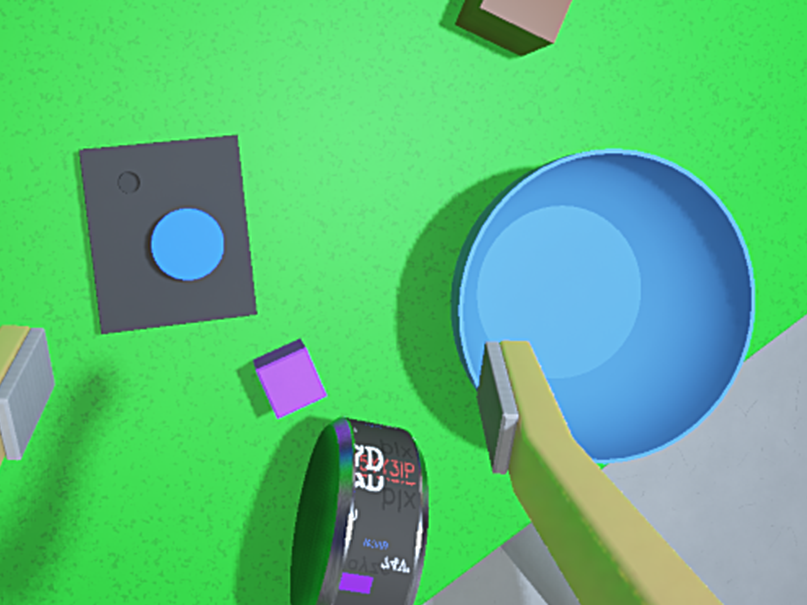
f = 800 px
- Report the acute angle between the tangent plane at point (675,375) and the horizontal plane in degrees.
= 65
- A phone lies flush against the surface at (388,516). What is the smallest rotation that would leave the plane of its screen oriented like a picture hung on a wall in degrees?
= 60
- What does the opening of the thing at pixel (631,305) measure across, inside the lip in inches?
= 4.9
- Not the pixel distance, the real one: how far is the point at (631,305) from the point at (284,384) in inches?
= 6.7
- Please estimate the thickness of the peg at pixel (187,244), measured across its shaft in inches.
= 1.2
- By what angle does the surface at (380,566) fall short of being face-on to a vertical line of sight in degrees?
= 5
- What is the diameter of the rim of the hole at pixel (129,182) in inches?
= 0.4
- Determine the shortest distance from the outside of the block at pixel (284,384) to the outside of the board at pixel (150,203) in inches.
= 0.7
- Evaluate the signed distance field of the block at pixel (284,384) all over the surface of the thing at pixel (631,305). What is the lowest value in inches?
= 2.3
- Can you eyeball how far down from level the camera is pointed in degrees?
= 74
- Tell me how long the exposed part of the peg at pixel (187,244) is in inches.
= 0.4
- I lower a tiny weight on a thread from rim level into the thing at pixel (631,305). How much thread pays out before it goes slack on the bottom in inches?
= 1.9
